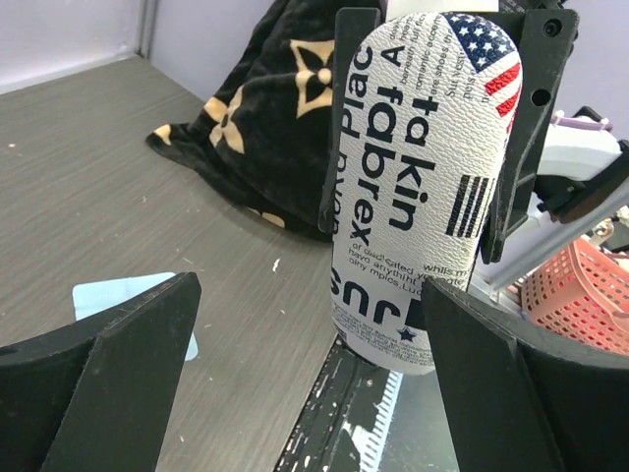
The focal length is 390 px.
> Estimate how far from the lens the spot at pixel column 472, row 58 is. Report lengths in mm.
119 millimeters
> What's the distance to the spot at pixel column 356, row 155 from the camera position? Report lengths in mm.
149 millimeters
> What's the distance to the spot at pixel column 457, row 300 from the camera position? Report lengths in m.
0.114 meters
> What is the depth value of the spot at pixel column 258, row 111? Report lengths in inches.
24.6 inches
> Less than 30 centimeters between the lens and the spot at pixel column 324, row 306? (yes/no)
no
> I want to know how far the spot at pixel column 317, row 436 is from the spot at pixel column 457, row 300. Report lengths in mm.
481 millimeters
